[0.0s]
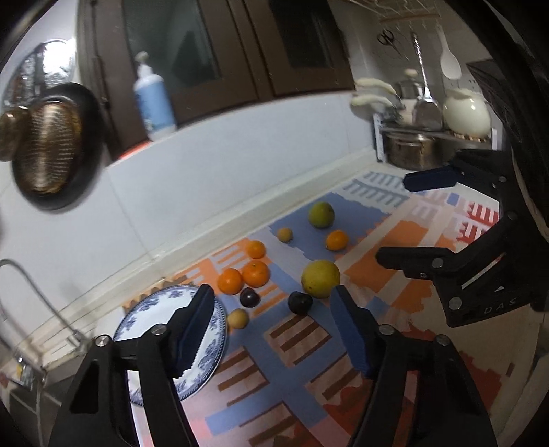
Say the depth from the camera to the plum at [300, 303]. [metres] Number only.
0.240
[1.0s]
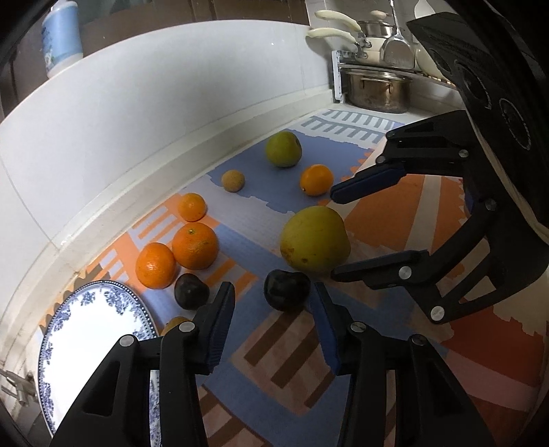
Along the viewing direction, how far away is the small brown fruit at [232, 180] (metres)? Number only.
0.236
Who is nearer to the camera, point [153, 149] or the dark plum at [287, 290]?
dark plum at [287, 290]
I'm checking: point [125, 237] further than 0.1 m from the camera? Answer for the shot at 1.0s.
Yes.
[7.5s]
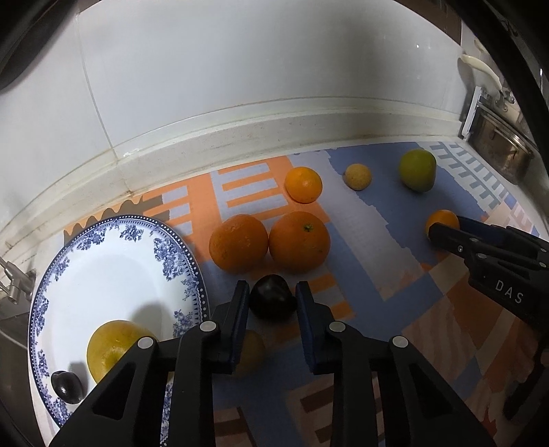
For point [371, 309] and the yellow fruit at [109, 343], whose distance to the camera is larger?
point [371, 309]
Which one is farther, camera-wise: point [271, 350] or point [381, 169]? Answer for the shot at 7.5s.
point [381, 169]
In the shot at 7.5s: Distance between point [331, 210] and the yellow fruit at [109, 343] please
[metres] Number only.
0.186
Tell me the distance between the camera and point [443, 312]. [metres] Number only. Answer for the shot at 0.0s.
0.177
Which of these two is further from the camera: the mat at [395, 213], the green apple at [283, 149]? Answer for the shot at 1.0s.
green apple
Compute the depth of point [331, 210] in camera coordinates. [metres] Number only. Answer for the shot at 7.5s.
0.179
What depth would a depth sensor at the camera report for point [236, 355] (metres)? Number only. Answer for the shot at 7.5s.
0.072
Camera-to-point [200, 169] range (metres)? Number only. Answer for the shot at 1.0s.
0.308
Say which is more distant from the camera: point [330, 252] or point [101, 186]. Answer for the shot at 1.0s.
point [101, 186]
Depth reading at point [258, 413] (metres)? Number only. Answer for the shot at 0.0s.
0.152
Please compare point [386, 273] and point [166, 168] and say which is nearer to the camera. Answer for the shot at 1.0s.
point [386, 273]
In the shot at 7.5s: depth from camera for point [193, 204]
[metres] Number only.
0.189
